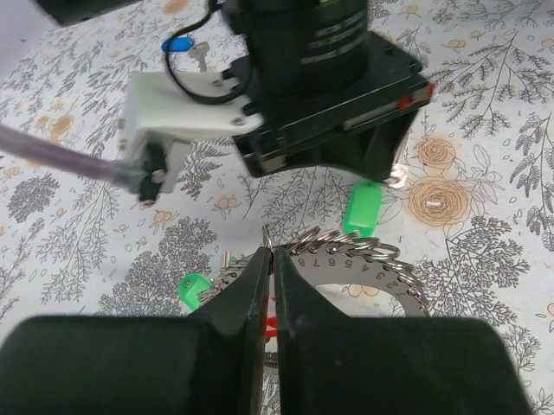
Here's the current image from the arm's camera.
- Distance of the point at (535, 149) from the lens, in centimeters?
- about 23.4 cm
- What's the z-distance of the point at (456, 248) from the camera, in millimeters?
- about 217 mm
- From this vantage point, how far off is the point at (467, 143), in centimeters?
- about 25.0 cm
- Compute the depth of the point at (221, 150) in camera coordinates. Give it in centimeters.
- about 31.0 cm
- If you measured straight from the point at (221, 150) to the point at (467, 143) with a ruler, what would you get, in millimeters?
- about 203 mm
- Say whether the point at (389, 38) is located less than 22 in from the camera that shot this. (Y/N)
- Y
